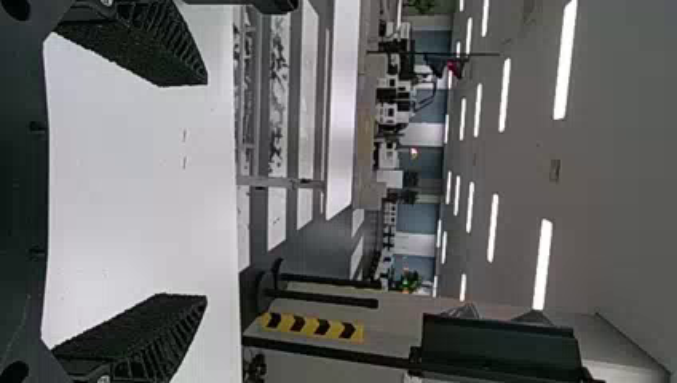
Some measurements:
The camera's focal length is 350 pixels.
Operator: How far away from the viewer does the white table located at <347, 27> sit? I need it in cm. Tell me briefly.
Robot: The camera is 149.8 cm from the white table located at <347, 27>.
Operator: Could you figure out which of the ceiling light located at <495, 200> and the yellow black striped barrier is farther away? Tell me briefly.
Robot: The ceiling light is more distant.
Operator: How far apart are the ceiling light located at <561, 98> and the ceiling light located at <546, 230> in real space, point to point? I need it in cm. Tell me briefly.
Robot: 150.9 cm or so.
